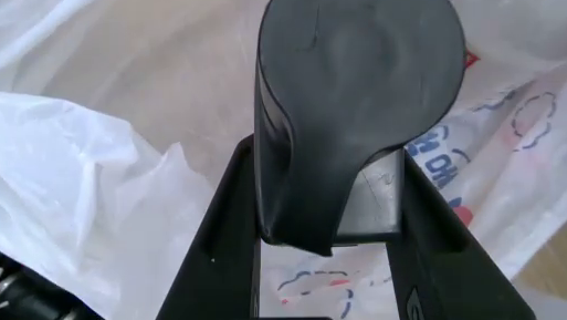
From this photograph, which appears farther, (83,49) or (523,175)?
(83,49)

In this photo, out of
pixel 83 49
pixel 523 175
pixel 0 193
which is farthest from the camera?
pixel 83 49

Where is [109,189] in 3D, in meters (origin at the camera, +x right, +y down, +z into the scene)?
(-0.065, 0.011, 0.134)

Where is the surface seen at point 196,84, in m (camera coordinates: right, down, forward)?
(-0.062, -0.053, 0.254)

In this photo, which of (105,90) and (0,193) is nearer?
(0,193)

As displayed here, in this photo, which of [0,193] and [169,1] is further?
[169,1]

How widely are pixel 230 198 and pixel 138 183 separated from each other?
0.06 m

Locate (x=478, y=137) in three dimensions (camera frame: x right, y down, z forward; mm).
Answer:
(134, -15, 247)

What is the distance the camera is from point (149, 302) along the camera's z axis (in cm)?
13.1

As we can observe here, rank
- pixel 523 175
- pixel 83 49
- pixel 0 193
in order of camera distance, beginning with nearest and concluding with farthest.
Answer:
pixel 0 193, pixel 523 175, pixel 83 49

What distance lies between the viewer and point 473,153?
0.25m

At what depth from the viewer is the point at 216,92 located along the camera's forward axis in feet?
0.84

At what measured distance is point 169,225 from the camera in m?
0.14

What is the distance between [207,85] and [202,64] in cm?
1.5

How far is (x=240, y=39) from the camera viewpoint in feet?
0.84

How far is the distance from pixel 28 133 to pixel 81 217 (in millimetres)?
40

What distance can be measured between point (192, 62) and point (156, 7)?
4.2 cm

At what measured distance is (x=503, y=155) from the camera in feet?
0.74

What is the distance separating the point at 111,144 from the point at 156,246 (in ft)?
0.15

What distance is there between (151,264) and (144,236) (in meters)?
0.01

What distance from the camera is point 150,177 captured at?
0.462ft

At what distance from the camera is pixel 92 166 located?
0.14m

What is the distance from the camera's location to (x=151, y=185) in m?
0.14
